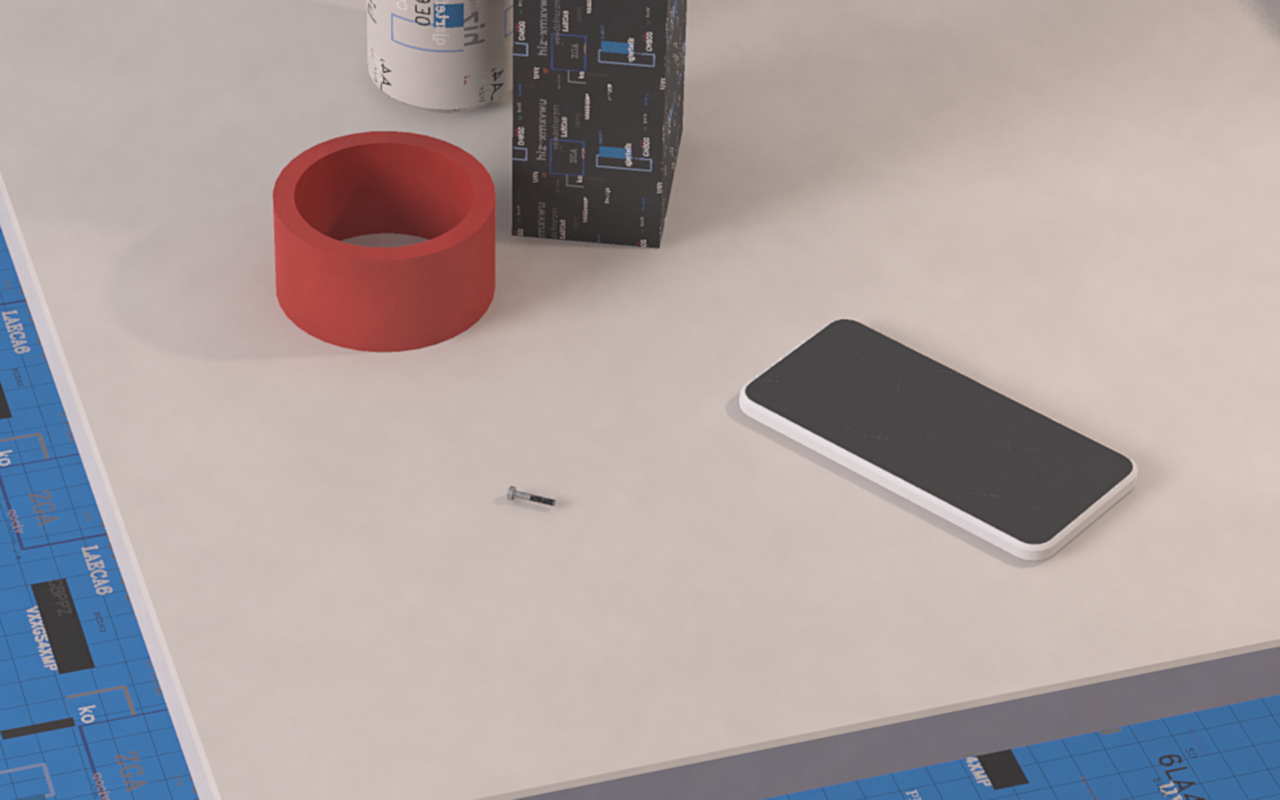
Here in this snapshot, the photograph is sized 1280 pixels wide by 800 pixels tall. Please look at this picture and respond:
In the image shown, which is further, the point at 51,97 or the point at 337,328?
the point at 51,97

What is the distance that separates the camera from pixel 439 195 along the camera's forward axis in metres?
1.949

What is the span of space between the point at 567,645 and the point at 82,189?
36.9 cm

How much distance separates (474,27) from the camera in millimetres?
2012

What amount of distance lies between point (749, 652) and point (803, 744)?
2.06 inches

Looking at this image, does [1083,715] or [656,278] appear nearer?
[1083,715]

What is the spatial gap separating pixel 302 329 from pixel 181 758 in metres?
1.031

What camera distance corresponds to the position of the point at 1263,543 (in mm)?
1818

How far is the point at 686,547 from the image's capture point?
1.808 meters

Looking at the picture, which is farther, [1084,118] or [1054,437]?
[1084,118]

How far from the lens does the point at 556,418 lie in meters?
1.871

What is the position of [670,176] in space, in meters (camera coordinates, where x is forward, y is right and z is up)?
(1.988, 0.013, 0.098)

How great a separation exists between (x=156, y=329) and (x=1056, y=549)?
1.296ft

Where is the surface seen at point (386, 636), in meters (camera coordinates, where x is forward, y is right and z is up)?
(1.762, -0.099, -0.092)

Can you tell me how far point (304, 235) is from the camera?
1.887m

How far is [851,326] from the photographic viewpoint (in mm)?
1911

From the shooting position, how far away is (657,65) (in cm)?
190.6
